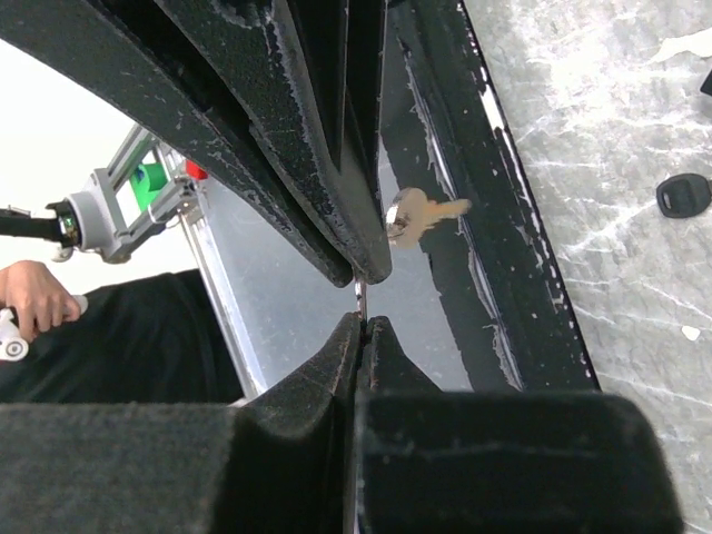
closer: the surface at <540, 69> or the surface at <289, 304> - the surface at <540, 69>
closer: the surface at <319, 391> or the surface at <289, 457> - the surface at <289, 457>
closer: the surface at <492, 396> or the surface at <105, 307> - the surface at <492, 396>
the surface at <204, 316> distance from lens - 107.9 cm
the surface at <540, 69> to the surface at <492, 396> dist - 35.2 cm
